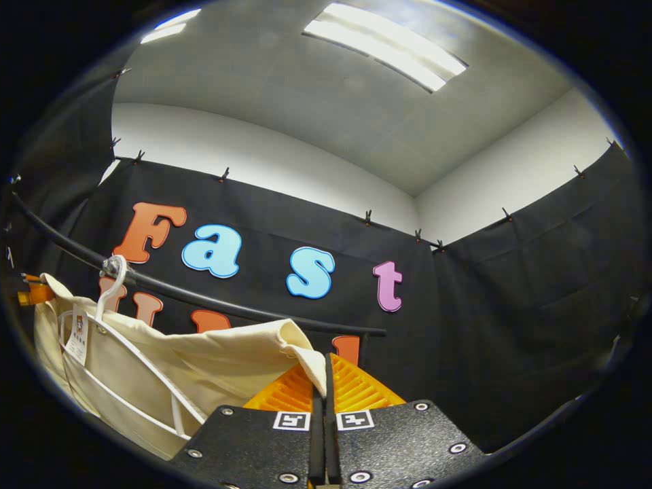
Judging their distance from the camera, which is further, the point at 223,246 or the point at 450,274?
the point at 450,274

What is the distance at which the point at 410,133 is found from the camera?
1.749 metres

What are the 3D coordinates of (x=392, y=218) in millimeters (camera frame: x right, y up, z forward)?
(620, 278, 1971)

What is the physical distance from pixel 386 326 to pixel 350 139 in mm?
1905

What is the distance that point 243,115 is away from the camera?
1.742 meters

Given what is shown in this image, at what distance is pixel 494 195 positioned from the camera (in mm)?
1427

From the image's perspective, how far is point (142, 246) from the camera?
0.648 meters

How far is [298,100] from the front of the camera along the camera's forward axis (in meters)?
1.616

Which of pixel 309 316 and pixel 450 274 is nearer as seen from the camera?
pixel 309 316

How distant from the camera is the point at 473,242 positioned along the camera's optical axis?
1120mm

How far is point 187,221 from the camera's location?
0.784m

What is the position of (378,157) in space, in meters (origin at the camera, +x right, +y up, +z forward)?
(0.552, 1.020, 2.071)

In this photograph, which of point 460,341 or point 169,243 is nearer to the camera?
point 169,243

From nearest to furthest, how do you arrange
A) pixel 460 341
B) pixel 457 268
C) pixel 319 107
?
pixel 460 341 < pixel 457 268 < pixel 319 107

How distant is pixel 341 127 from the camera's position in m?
1.837

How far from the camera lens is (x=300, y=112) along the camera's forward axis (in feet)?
5.677

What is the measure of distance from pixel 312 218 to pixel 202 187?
1.864 ft

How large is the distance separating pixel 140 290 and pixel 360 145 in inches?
86.13

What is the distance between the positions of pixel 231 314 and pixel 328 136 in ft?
7.083

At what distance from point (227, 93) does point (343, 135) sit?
4.227 feet

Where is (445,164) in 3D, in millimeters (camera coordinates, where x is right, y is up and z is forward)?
(1288, 972, 1953)

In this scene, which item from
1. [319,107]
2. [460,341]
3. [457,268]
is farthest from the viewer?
[319,107]

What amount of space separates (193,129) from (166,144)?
1.081ft
